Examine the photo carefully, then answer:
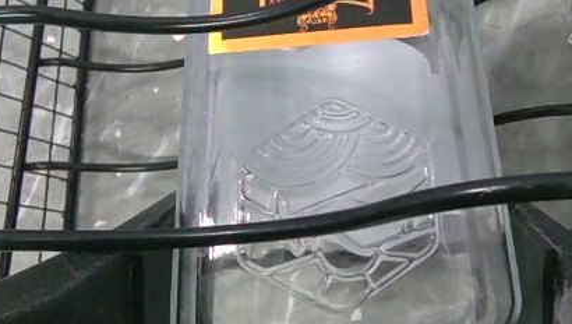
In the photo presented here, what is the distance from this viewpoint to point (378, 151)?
11.4 centimetres

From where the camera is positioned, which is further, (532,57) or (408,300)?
(532,57)

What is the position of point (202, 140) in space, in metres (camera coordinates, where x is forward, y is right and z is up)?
(0.122, -0.016, 0.004)

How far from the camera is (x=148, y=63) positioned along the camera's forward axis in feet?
0.84

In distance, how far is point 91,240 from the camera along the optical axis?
0.12 metres

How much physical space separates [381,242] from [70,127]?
18.9 centimetres

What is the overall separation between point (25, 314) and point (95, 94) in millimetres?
193

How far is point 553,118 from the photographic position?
183 mm

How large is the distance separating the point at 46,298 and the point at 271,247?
38mm

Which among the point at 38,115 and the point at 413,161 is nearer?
the point at 413,161

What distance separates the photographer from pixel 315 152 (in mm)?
116

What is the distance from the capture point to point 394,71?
119 mm

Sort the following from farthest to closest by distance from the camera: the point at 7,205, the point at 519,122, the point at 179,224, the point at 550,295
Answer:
1. the point at 7,205
2. the point at 519,122
3. the point at 179,224
4. the point at 550,295

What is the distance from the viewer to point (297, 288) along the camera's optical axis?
10.9 centimetres

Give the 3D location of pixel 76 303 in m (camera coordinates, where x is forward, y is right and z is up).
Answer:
(0.091, -0.029, -0.020)

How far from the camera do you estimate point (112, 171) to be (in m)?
0.25

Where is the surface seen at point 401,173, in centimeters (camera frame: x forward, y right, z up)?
(11.2, 2.2, -0.2)

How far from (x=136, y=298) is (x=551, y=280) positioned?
0.07 m

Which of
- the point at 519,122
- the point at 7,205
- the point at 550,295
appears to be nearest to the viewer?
the point at 550,295

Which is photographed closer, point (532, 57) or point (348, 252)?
point (348, 252)

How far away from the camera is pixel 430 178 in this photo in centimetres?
11.2

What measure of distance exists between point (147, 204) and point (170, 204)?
4.09 inches
